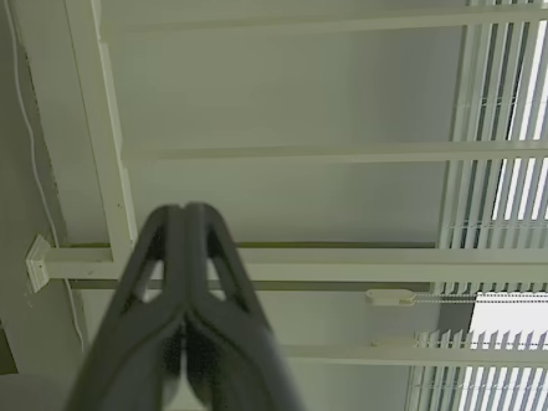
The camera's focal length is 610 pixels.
For point (163, 26) versus point (31, 104), the deeper object is point (31, 104).
Looking through the camera, point (306, 253) is about 39 inches away.
The vector from point (337, 21) to point (520, 26) has a length of 10 inches.
